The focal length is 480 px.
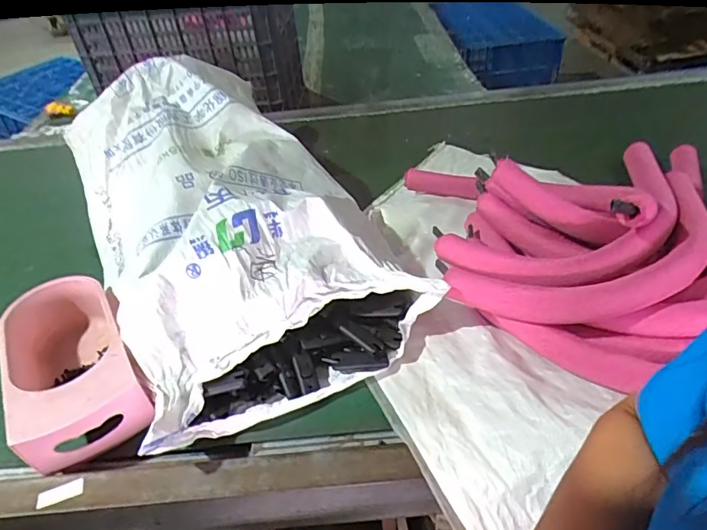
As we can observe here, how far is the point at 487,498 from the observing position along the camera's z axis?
0.534 m

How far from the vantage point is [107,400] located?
577 millimetres

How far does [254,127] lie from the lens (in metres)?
0.931

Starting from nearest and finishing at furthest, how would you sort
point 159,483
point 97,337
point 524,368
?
point 159,483
point 524,368
point 97,337

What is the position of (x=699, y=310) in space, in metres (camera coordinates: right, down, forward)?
(0.449, 0.059, 0.630)

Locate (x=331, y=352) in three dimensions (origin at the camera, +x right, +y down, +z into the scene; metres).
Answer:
(-0.032, 0.126, 0.694)

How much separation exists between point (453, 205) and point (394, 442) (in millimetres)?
579

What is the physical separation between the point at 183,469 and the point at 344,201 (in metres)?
0.526

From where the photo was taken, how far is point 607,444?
339 millimetres

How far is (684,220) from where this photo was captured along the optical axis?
2.380 ft

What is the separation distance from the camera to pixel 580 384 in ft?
2.085

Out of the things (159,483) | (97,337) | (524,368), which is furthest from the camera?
(97,337)

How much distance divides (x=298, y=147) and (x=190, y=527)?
65.7cm

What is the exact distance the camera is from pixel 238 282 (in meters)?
0.638

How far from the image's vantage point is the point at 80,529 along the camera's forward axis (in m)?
0.590

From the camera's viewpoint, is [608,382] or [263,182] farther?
[263,182]

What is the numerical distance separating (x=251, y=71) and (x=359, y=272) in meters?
0.961

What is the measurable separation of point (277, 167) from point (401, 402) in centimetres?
46.5

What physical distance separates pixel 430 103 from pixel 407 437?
1.536 metres

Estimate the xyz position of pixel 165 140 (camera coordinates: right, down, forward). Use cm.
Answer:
(-34.0, -22.6, 87.8)

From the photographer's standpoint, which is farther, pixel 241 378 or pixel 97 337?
pixel 97 337

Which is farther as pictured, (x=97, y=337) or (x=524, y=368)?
(x=97, y=337)

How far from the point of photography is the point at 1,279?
0.926 meters
